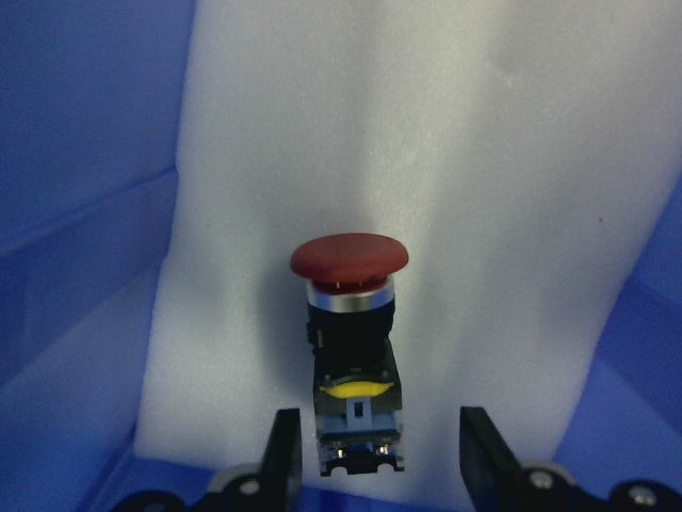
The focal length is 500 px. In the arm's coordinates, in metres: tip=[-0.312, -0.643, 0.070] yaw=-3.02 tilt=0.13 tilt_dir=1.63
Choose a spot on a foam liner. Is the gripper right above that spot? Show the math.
Foam liner: pixel (501, 136)
Where the gripper would land: (378, 425)
Offset right in the picture ≈ 0.045 m
Offset up in the picture ≈ 0.092 m
Picture right, in the arm's axes = (cos(yaw), sin(yaw)) = (cos(-3.02), sin(-3.02)) = (-0.993, -0.121)
Picture up, in the arm's axes = (-sin(yaw), cos(yaw)) = (0.121, -0.993)
Move = offset right × picture right + offset up × picture up = 0.045 × (-0.993, -0.121) + 0.092 × (0.121, -0.993) = (-0.034, -0.097) m
New position = tip + move = (-0.312, -0.643) + (-0.034, -0.097) = (-0.346, -0.740) m
Length of the move = √((-0.034)² + (-0.097)²) = 0.103 m
Lined up (within 0.02 m)? 0.103 ≥ 0.02, so no
